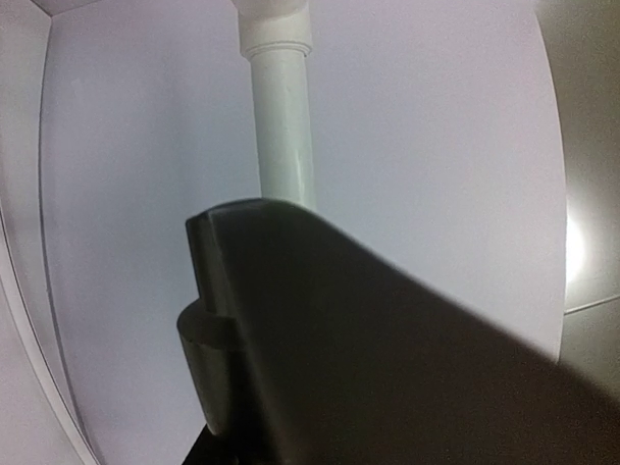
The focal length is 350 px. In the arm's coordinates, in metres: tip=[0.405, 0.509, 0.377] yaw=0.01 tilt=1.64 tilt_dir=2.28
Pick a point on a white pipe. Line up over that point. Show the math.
White pipe: at (281, 140)
Where the gripper would land: left of the image
Error right in the image: about -0.099 m, ignoring height (the point only appears right of the landing spot because of the viewpoint)
Error up in the image: about 0.027 m
Image right, in the arm's axes = (cos(yaw), sin(yaw)) = (cos(0.01), sin(0.01)) = (1.000, 0.010)
Image up, in the arm's axes = (-sin(yaw), cos(yaw)) = (-0.010, 1.000)
Move = error right * image right + error up * image up = -0.099 * (1.000, 0.010) + 0.027 * (-0.010, 1.000) = (-0.099, 0.026) m
Goal = tip + move = (0.405, 0.509) + (-0.099, 0.026) = (0.306, 0.535) m
Length of the move = sqrt((-0.099)^2 + 0.026^2) = 0.102 m
Lined up before moving (within 0.02 m)? 0.102 >= 0.02, so no
